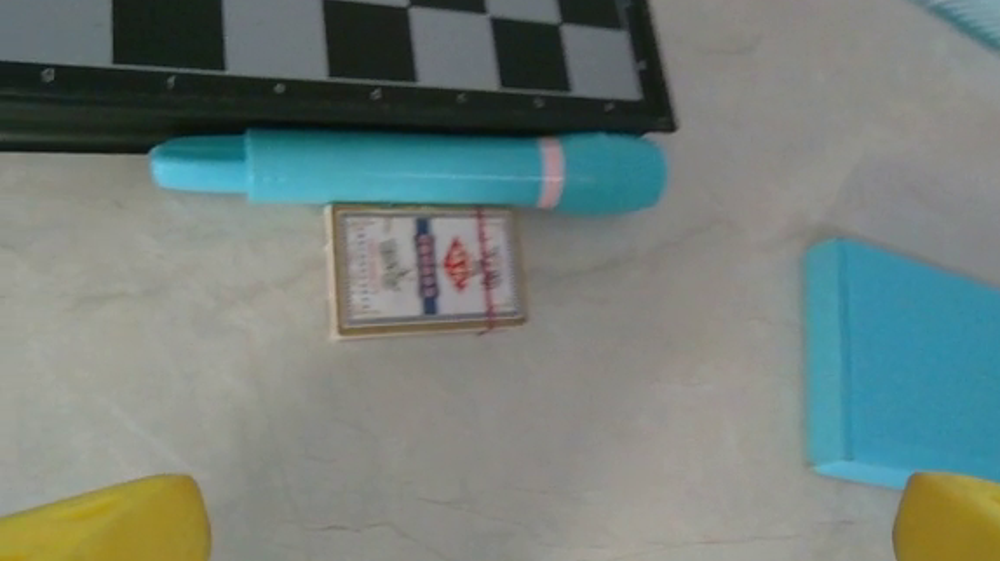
Tell me how long the teal pen at (408, 168) is, end to end. No need to be exact. Use a full sentence.
Along its longest axis, the teal pen at (408, 168) measures 235 mm.

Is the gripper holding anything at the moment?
No, there is nothing held between the gripper's fingers.

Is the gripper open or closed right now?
The gripper is open, with its two yellow fingers far apart.

open gripper how much for the teal pen at (408, 168)? No need to be exact. Use a full sentence.
A gripper closing on the teal pen at (408, 168) needs an opening of about 30 mm.

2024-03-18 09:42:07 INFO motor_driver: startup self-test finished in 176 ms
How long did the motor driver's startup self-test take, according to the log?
The self-test took 176 ms.

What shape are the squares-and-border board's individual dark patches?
The dark patches on the board are roughly square.

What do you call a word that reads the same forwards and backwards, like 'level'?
It is called a palindrome.

